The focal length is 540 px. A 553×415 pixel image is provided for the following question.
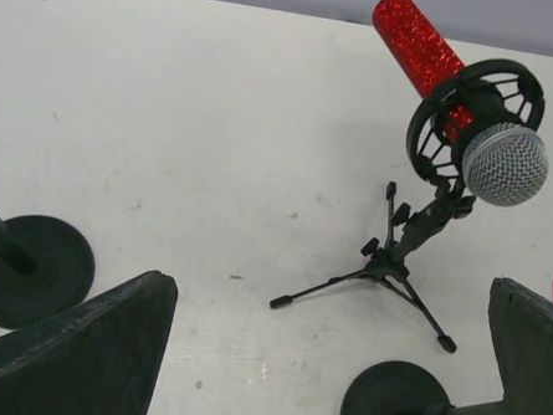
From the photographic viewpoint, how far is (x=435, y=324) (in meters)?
0.54

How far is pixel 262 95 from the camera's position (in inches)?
25.56

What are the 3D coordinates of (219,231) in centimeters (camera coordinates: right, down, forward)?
(-5.8, 2.6, 57.8)

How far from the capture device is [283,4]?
70.9 cm

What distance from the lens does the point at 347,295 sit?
565 millimetres

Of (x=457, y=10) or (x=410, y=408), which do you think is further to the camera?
(x=457, y=10)

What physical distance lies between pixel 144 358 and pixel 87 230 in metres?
0.46

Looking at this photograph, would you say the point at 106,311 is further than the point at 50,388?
Yes

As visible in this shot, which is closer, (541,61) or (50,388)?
(50,388)

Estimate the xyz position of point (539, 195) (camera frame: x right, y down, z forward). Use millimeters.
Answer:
(333, -15, 642)

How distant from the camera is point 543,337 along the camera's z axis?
10.0cm

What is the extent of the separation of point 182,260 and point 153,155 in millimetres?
122

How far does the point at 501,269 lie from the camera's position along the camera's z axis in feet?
1.96

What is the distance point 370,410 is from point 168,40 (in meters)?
0.48

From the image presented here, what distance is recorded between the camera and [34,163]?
58.3cm

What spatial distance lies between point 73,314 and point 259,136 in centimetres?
52.5

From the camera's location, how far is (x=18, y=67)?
0.62 meters
